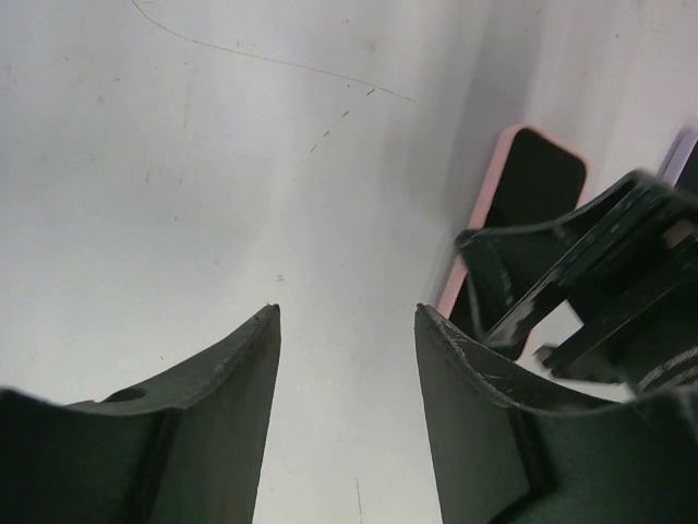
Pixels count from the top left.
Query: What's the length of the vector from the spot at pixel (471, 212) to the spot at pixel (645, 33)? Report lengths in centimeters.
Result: Close to 18.8 cm.
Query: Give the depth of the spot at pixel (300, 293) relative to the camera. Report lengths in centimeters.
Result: It's 24.0 cm away.
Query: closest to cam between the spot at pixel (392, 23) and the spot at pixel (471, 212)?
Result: The nearer one is the spot at pixel (392, 23).
